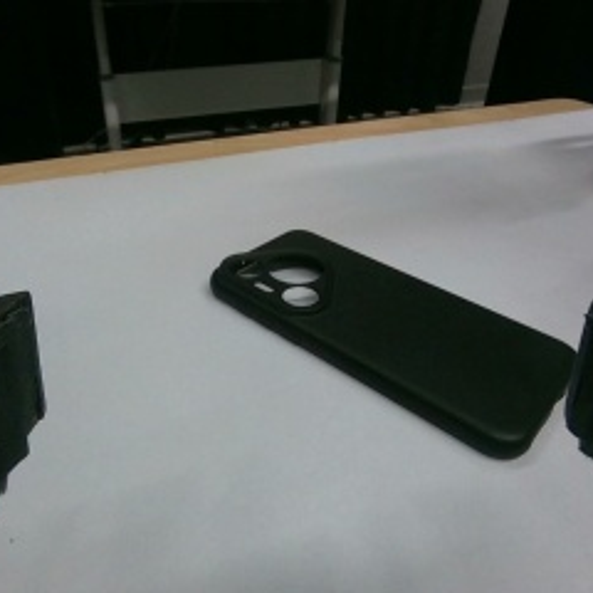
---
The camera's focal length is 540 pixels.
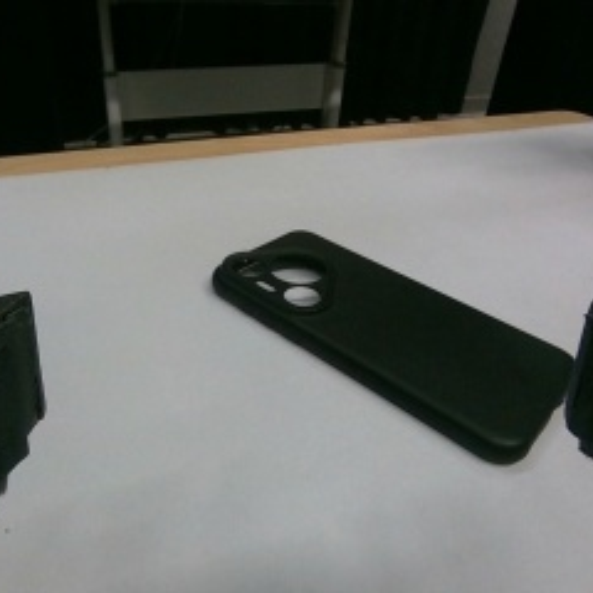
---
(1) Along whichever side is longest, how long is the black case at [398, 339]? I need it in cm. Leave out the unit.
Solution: 15.9
